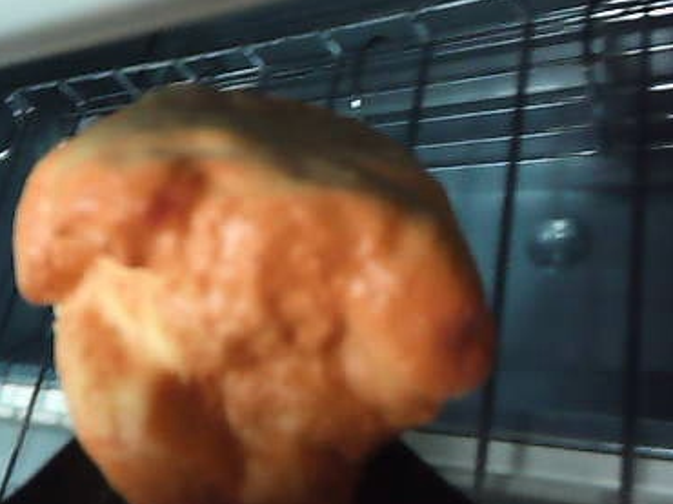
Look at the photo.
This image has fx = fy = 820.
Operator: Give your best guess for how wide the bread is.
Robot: My estimate is 4.3 cm.
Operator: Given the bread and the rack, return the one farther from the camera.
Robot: It would be the rack.
